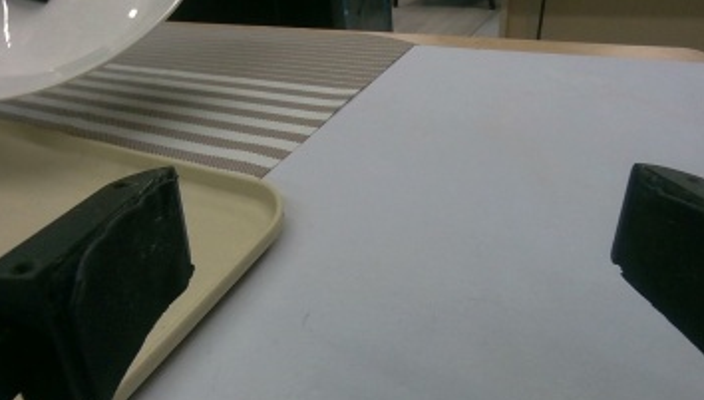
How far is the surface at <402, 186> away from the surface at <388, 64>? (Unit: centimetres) It's about 19.9 cm.
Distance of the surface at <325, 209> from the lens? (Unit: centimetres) The depth is 23.8 cm.
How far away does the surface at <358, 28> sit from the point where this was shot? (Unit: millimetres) Somewhere near 1880 mm.
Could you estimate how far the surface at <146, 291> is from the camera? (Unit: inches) About 3.1 in.
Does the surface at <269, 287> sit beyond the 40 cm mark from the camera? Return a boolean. False
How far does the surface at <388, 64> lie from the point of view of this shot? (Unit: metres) Roughly 0.406 m from the viewpoint.
